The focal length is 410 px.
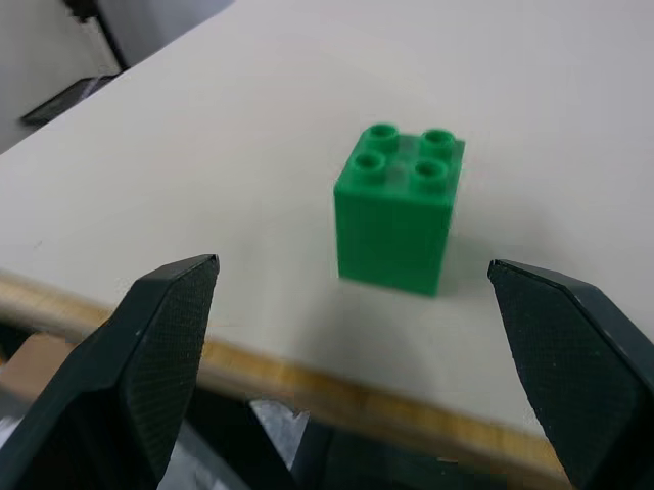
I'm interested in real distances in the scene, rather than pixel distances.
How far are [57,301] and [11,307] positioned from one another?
19mm

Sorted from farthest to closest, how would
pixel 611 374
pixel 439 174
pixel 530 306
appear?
pixel 439 174 → pixel 530 306 → pixel 611 374

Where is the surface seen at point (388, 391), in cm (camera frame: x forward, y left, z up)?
(11.3, -1.7, -4.1)

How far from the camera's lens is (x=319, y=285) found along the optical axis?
0.136 meters

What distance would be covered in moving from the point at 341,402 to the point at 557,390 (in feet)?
0.185

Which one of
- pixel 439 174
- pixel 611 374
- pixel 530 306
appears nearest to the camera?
pixel 611 374

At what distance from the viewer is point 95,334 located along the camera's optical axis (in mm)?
64

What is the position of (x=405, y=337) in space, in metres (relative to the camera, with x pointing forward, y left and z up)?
(0.120, -0.023, -0.027)

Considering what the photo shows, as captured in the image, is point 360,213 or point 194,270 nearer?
point 194,270

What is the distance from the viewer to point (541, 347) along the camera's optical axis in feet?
0.262

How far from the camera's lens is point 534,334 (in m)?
0.082

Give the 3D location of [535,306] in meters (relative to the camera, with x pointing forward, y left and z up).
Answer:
(0.081, -0.042, -0.012)

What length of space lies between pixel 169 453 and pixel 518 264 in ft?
0.281

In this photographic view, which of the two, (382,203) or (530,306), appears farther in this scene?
(382,203)

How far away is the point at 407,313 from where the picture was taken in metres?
0.126

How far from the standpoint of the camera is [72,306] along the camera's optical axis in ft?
0.453

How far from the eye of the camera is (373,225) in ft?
0.388

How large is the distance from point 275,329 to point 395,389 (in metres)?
0.041

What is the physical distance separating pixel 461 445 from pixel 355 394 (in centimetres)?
3.0

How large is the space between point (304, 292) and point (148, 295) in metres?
0.068

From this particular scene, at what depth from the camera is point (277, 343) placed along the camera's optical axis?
123 mm

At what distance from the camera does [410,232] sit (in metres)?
0.115

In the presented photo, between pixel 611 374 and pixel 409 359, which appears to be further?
pixel 409 359
